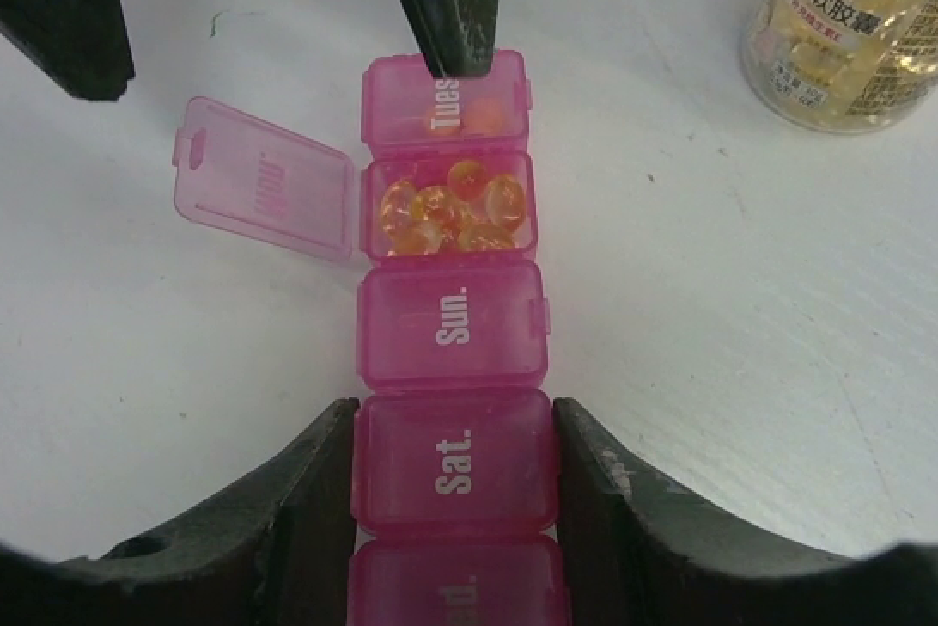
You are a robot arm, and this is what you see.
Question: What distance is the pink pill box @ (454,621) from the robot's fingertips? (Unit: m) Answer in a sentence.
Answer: Measured at the fingertips, my distance to the pink pill box @ (454,621) is 0.044 m.

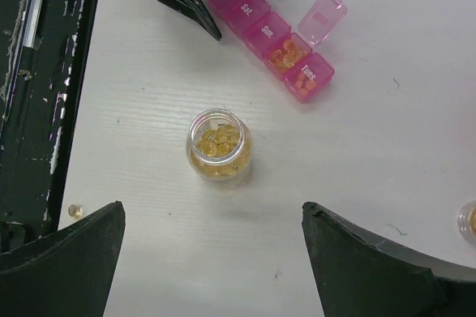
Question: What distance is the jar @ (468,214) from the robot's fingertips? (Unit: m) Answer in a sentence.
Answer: Measured at the fingertips, my distance to the jar @ (468,214) is 0.245 m.

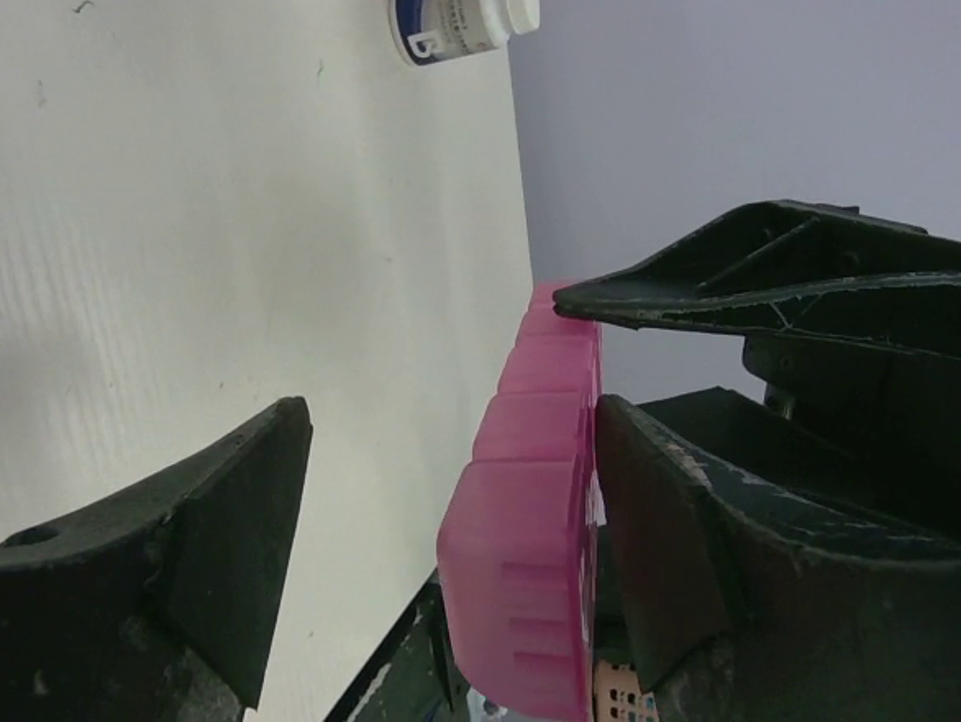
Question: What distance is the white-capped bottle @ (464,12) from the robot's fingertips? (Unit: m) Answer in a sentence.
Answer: Measured at the fingertips, my distance to the white-capped bottle @ (464,12) is 0.315 m.

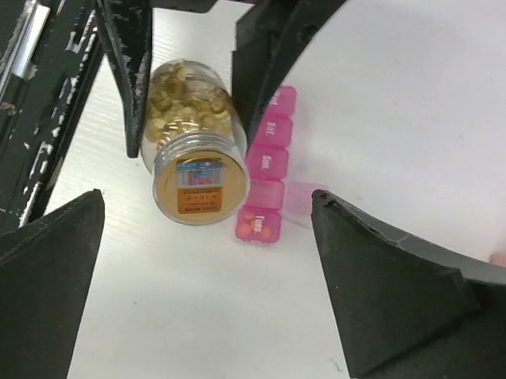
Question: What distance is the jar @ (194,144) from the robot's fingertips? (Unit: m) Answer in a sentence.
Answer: Measured at the fingertips, my distance to the jar @ (194,144) is 0.022 m.

